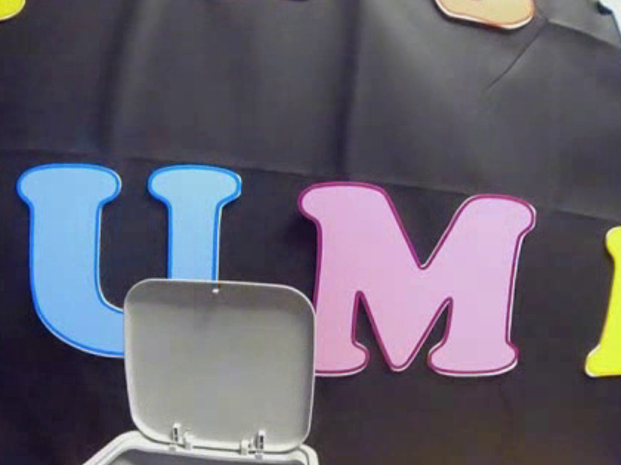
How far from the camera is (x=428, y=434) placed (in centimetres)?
68.3

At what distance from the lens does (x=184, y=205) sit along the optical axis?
64.4 centimetres

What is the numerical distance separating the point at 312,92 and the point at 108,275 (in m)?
0.422

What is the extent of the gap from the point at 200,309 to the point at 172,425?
0.150 metres

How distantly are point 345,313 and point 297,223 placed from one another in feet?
0.529

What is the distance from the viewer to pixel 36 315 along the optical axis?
613 mm

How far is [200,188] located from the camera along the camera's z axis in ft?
2.121

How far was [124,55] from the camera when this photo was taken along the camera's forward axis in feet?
2.094

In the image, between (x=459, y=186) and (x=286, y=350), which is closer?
(x=286, y=350)

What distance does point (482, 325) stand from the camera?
67.7 cm

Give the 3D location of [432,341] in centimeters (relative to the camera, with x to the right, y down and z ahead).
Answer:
(18.5, 18.6, 67.9)

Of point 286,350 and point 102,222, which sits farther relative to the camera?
point 102,222

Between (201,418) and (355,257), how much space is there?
1.102ft

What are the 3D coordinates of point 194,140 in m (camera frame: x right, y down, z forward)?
(-0.165, -0.151, 0.651)

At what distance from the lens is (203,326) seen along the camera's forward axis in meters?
0.442

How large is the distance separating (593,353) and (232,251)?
634 millimetres

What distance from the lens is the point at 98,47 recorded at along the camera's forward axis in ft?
2.077

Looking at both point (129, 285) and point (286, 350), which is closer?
point (286, 350)

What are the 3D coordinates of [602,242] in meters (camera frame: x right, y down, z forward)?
(0.489, 0.010, 0.685)

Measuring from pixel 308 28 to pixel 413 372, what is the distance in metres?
0.625

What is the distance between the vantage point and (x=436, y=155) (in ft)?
2.247
